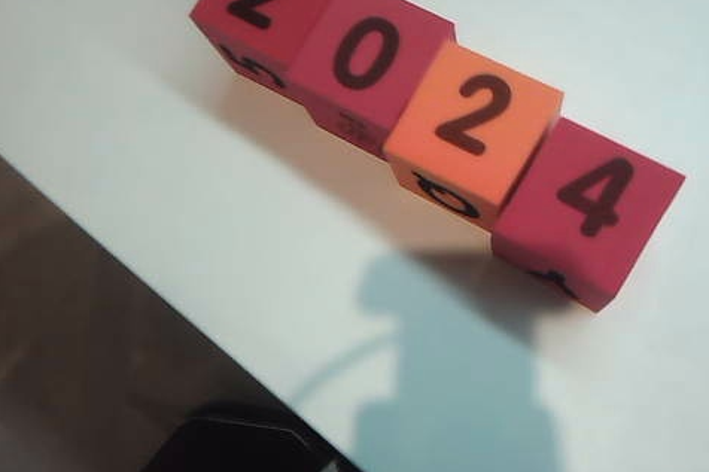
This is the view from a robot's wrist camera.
Q1. To nest the orange block located at (466, 134) onto the red block located at (589, 201), which horizontal direction must the orange block located at (466, 134) move as the camera sees it: right or left?
A1. right

Q2. Suppose something hits the red block located at (589, 201) on the side opposite the orange block located at (466, 134). Does the red block located at (589, 201) move left or right in the image?
A2. left

